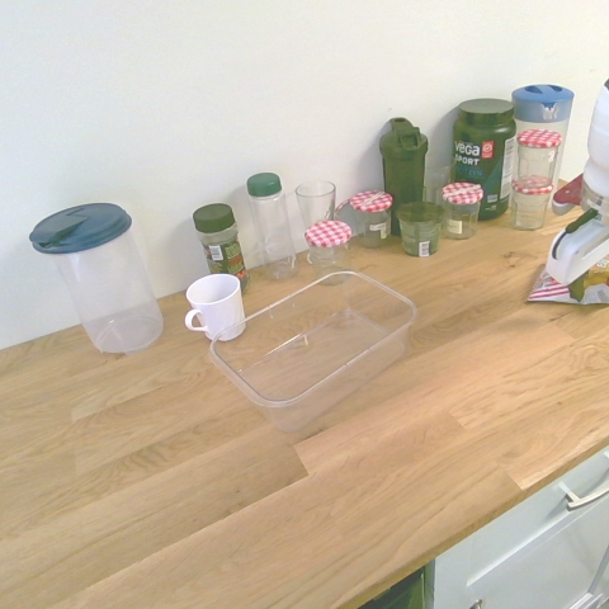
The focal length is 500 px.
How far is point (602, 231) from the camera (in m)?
0.61
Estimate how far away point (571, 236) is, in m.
0.61
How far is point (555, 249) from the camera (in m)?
0.61
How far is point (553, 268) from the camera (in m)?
0.64
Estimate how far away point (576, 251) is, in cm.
60.8
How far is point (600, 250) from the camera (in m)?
0.64
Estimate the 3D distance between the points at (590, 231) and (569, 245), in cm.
3.1
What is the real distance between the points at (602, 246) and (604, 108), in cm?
19.4
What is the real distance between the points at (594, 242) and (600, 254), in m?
0.04
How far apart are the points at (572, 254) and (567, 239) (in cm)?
2.0
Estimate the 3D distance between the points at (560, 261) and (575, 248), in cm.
2.9
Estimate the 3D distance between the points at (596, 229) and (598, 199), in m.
0.04
